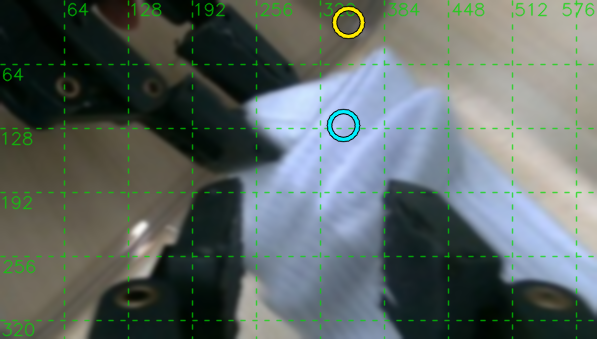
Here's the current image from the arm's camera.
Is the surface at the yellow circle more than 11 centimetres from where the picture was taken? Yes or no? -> yes
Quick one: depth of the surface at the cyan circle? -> 11.7 centimetres
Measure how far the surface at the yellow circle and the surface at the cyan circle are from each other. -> 9.3 centimetres
